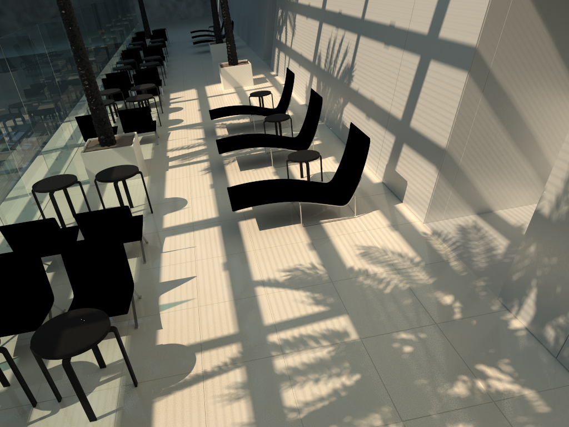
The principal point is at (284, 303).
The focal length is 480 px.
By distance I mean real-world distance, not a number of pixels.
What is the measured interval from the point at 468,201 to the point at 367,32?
4240mm

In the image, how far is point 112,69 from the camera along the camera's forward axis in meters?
16.1

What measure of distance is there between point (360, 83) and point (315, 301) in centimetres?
566

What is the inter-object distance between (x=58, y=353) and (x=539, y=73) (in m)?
6.33

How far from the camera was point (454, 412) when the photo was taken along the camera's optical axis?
411cm

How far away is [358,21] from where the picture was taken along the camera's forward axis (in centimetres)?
935

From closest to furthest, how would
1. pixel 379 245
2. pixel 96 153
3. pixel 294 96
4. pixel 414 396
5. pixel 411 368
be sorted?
pixel 414 396 < pixel 411 368 < pixel 379 245 < pixel 96 153 < pixel 294 96

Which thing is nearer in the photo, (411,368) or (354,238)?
(411,368)

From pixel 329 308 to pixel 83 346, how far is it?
2.63 meters

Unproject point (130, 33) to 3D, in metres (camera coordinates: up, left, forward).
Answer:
(12.78, 7.28, 22.88)

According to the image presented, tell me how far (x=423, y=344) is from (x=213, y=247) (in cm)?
345

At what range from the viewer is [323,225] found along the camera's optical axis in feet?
23.6

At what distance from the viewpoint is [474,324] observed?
5.00 meters

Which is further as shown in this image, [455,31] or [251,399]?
[455,31]

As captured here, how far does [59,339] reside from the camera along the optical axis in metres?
4.20

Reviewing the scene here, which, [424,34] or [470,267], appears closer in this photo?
[470,267]

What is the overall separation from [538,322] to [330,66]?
860cm

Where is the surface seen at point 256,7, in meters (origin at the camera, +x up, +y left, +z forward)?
(12.93, 1.20, 21.16)

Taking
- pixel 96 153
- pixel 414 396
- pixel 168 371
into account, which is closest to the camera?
pixel 414 396

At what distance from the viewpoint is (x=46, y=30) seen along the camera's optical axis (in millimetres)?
10549

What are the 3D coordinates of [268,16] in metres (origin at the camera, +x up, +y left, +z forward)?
(11.20, 0.64, 18.93)

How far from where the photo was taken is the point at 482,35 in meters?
5.64

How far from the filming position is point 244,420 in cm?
427
